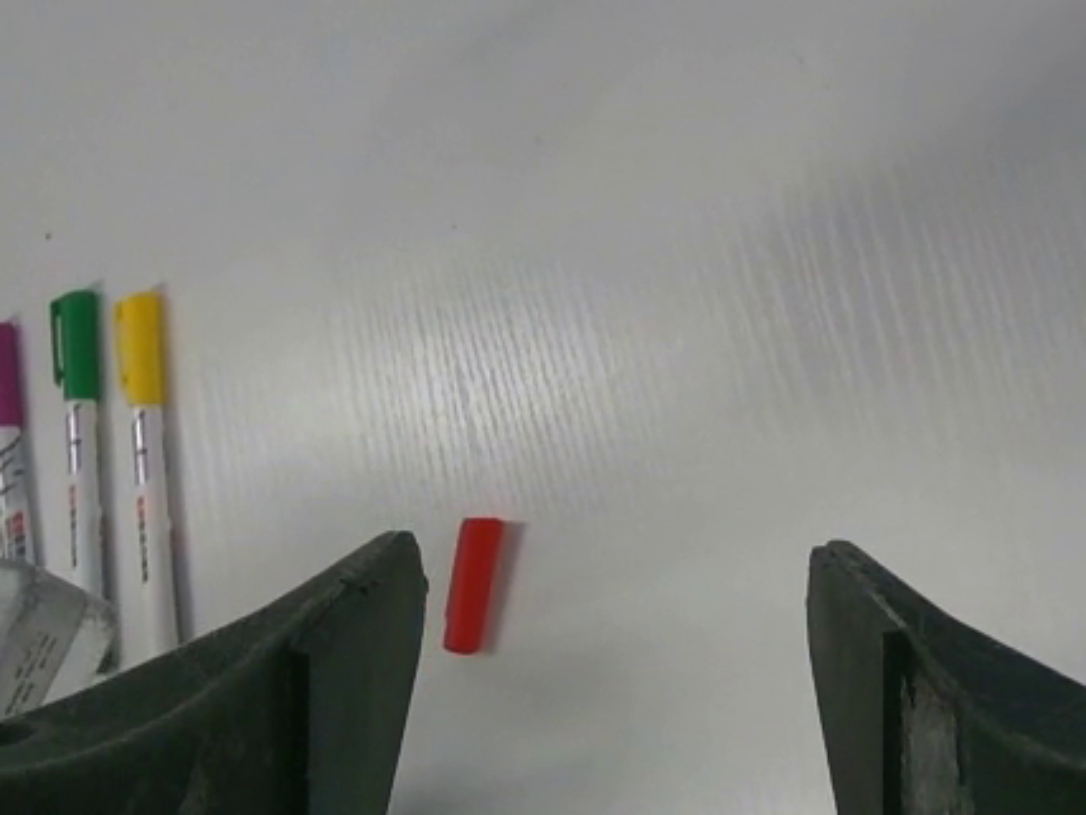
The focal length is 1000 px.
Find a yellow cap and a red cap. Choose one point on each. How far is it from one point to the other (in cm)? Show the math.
Yellow cap: at (140, 366), depth ≈ 35.4 cm
Red cap: at (478, 534), depth ≈ 29.8 cm
Gap across the image ≈ 14.2 cm
Depth gap = 35.4 - 29.8 = 5.6 cm
Total distance = √(gap across the image² + depth gap²) = √(14.2² + 5.6²) = 15.3 cm
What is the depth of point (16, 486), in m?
0.377
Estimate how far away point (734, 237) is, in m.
0.281
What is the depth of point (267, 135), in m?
0.346
